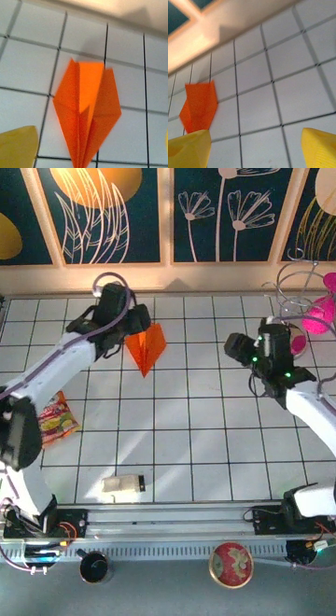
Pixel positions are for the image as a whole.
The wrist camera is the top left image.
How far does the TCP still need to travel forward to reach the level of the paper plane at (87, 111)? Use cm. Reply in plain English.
The approach depth from the fingertips to the paper plane at (87, 111) is about 15.2 centimetres.

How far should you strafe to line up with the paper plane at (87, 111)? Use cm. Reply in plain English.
The horizontal offset in the image from the tool tip to the paper plane at (87, 111) is 2.2 centimetres left.

